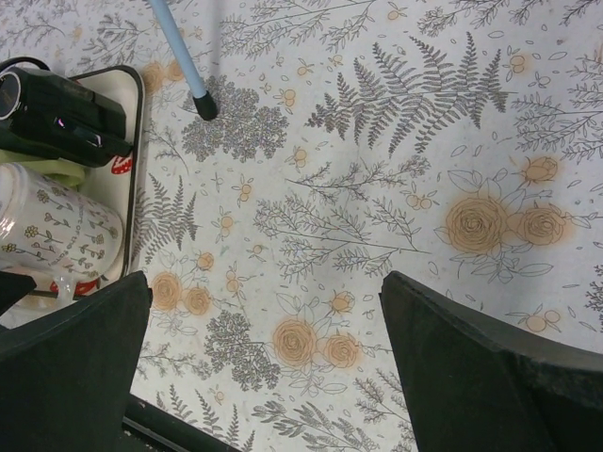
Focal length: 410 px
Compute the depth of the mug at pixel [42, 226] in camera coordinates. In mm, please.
345 mm
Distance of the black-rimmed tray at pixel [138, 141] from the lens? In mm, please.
421 mm
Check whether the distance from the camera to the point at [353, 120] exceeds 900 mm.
no
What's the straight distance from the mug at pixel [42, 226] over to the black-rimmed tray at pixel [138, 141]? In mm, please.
131 mm
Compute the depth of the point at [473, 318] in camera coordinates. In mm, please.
101 mm
